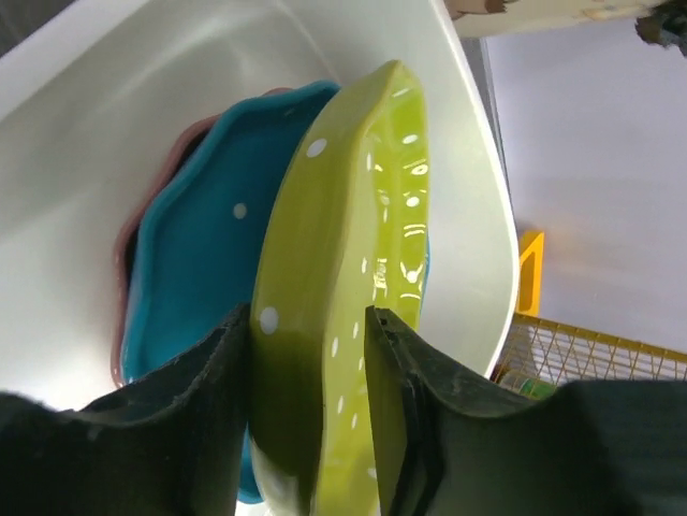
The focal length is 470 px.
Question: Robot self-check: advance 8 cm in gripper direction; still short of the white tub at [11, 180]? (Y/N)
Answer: N

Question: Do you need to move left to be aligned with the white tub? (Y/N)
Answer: Y

